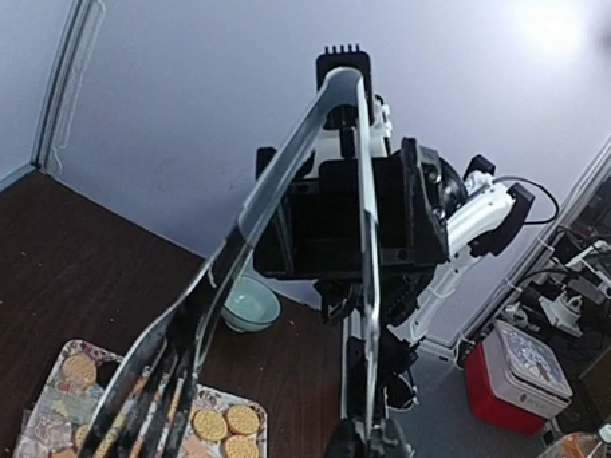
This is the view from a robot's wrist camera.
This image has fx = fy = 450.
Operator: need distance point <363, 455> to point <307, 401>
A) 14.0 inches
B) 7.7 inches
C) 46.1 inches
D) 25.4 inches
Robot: D) 25.4 inches
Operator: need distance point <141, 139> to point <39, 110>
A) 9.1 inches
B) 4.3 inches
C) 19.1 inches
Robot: A) 9.1 inches
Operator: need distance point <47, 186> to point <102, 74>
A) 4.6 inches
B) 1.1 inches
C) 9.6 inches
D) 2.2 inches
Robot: C) 9.6 inches
